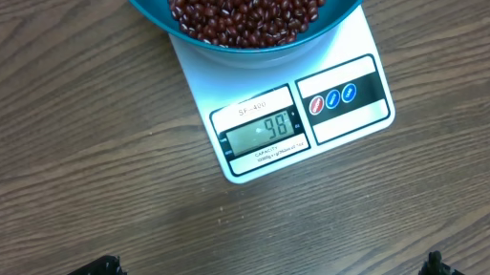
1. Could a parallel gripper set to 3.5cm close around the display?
yes
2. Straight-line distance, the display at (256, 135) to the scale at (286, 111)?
3.1cm
